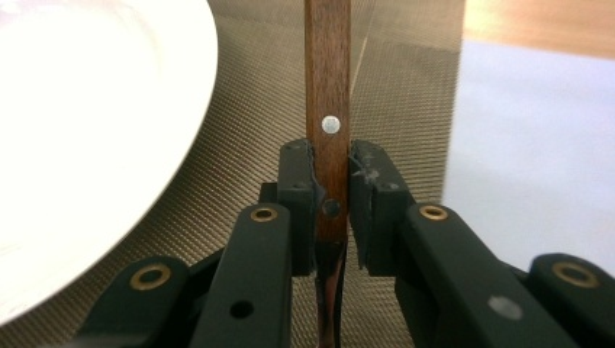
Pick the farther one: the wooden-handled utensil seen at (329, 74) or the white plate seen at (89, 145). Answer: white plate
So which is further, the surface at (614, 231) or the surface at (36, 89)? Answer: surface at (36, 89)
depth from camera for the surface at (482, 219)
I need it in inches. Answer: 5.5
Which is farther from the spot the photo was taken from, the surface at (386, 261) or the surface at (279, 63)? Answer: surface at (279, 63)
